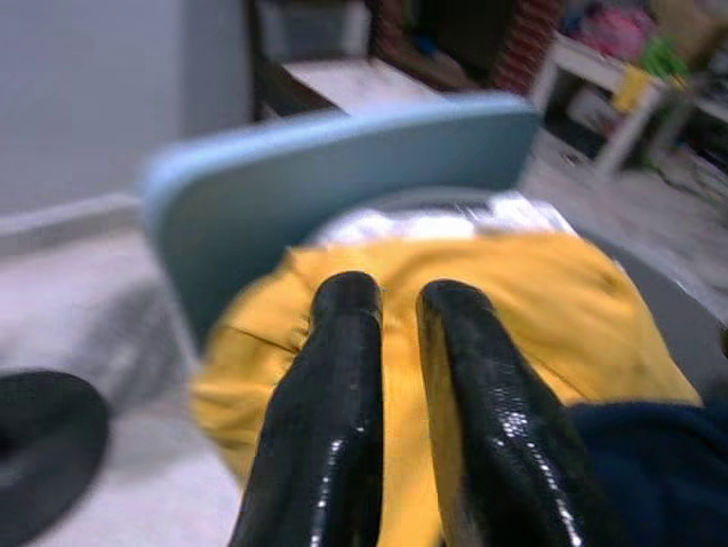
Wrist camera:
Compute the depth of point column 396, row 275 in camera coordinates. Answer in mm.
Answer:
Approximately 223 mm.
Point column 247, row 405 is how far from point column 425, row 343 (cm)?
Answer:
My estimate is 12.5 cm.
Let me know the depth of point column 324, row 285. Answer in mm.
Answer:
About 97 mm from the camera.
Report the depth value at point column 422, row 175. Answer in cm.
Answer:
Maybe 34.2 cm.
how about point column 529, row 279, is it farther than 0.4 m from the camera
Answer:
no
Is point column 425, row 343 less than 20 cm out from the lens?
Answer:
yes
